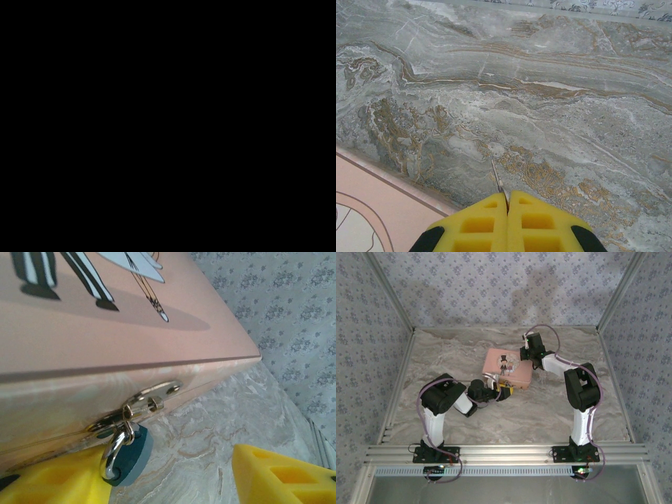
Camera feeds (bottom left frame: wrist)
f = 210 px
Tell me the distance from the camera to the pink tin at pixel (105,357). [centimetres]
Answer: 4
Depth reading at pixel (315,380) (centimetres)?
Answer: 57
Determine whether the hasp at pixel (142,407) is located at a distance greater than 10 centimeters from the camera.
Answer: no
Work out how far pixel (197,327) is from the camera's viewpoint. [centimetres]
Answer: 8
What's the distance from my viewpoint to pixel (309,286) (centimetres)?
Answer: 53
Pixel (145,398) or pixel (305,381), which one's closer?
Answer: pixel (145,398)
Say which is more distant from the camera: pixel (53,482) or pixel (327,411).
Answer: pixel (327,411)
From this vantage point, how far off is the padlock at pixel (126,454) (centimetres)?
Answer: 7
